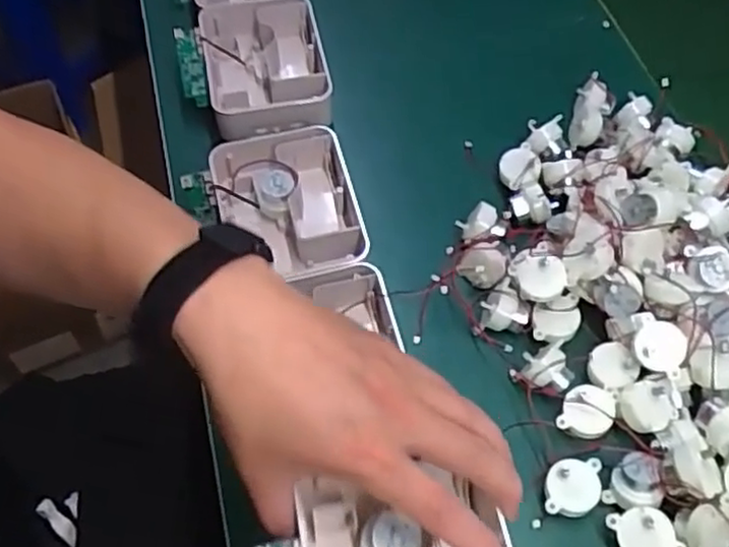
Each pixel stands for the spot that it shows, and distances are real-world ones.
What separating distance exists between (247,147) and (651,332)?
0.320 m

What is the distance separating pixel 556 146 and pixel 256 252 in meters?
0.330

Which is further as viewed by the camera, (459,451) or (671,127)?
(671,127)

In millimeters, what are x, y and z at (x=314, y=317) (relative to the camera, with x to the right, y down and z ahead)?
(-23, 20, 337)

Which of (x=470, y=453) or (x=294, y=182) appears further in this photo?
(x=294, y=182)

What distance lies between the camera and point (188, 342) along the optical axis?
31.3 cm

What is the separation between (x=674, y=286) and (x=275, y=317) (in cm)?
29.6

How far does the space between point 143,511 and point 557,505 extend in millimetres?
290

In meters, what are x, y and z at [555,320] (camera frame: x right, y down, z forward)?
(0.132, 0.033, 0.500)

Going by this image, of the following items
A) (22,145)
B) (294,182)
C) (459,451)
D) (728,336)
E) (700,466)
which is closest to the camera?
(459,451)

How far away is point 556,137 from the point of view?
58.7 centimetres

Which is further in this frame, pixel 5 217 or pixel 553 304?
pixel 553 304

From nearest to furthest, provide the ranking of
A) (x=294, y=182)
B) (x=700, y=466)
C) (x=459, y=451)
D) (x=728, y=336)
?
(x=459, y=451), (x=700, y=466), (x=728, y=336), (x=294, y=182)

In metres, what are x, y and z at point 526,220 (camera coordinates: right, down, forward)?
(0.124, -0.041, 0.555)

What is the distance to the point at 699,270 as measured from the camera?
49.3 cm

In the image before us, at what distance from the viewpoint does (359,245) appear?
516 mm

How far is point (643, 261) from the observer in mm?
493

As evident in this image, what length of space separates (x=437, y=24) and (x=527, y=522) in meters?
0.588

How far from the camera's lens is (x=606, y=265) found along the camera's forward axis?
0.478m

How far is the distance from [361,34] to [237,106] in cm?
40.6

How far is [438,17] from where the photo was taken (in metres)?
0.831

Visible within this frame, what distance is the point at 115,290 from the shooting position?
34.4cm

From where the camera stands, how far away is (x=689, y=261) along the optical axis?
50.6 cm
